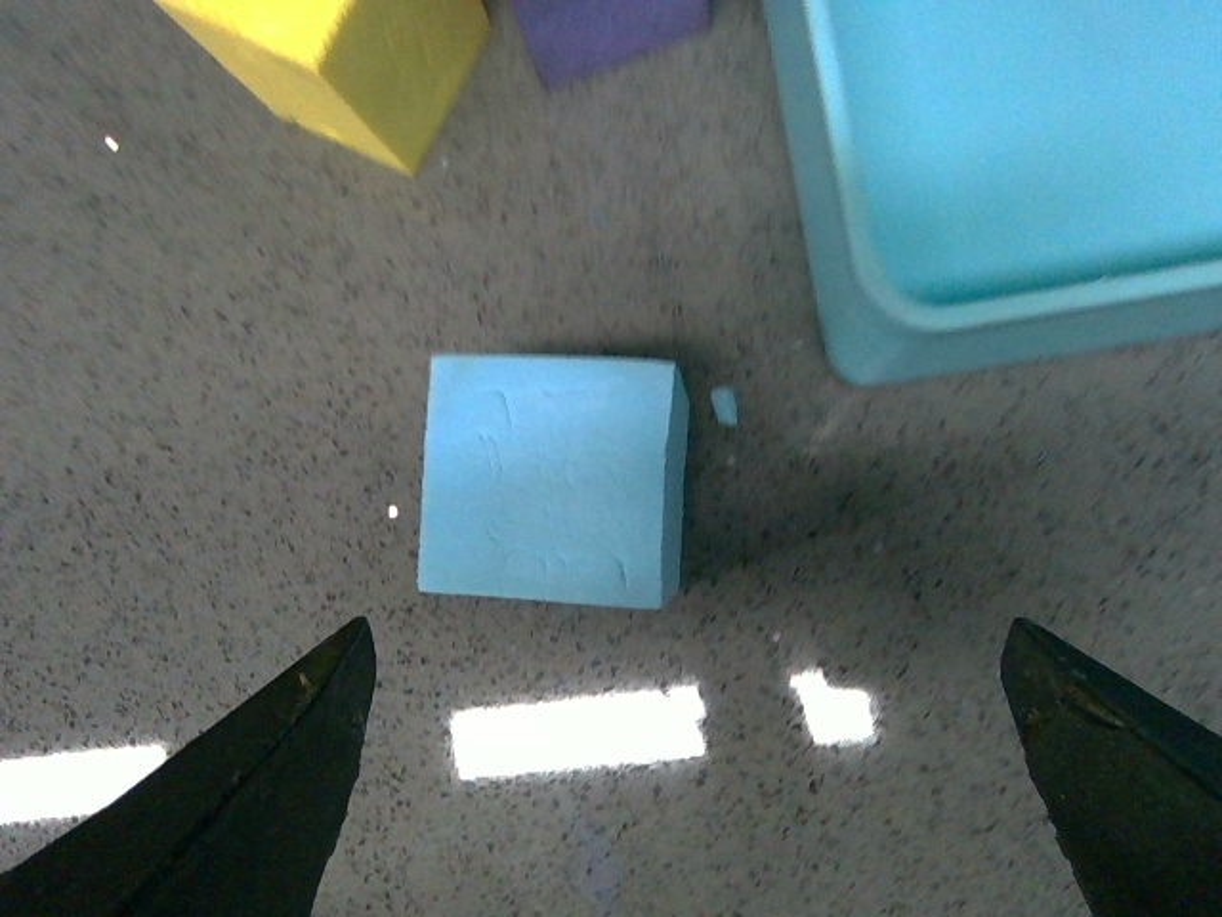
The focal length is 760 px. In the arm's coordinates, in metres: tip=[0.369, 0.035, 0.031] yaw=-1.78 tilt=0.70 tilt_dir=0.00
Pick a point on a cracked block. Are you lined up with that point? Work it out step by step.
Cracked block: at (554, 453)
Going straight down, the gripper lands at: (711, 611)
Gap right in the picture ≈ -0.035 m
Gap up in the picture ≈ 0.038 m
Picture right, in the arm's axes = (cos(yaw), sin(yaw)) = (cos(-1.78), sin(-1.78)) = (-0.208, -0.978)
Picture up, in the arm's axes = (-sin(yaw), cos(yaw)) = (0.978, -0.208)
Move = gap right * picture right + gap up * picture up = -0.035 * (-0.208, -0.978) + 0.038 * (0.978, -0.208) = (0.044, 0.026) m
Target = tip + move = (0.369, 0.035) + (0.044, 0.026) = (0.413, 0.061) m
Distance to move = sqrt(0.044^2 + 0.026^2) = 0.051 m
Lined up (within 0.02 m)? 0.051 >= 0.02, so no
